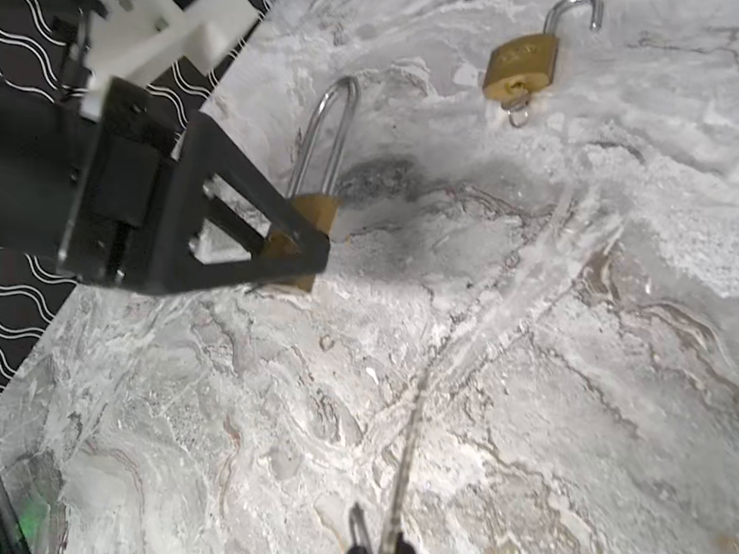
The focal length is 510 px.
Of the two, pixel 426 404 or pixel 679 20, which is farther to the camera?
pixel 679 20

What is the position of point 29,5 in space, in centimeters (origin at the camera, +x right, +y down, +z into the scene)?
(-42.1, -31.5, 64.3)

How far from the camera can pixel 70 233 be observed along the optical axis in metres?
0.168

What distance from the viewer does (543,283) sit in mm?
280

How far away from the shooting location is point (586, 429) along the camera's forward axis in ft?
0.750

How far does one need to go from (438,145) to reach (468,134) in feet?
0.081

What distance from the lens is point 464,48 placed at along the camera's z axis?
43.9 cm

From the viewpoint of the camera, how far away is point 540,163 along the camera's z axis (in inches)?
12.82

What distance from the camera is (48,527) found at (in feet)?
1.409

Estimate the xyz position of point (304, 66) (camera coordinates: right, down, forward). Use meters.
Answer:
(-0.077, -0.235, 0.611)

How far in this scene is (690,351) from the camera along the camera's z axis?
220mm

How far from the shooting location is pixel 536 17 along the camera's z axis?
0.406m

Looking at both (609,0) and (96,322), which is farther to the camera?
(96,322)

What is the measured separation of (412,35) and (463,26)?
62 mm

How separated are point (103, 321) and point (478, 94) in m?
0.453

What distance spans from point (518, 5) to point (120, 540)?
19.65 inches

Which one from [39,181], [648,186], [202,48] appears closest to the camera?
[39,181]

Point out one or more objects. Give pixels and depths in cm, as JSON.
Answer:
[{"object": "smaller brass padlock", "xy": [523, 59], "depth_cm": 36.2}, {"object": "thin metal key", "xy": [360, 525], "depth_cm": 24.6}]
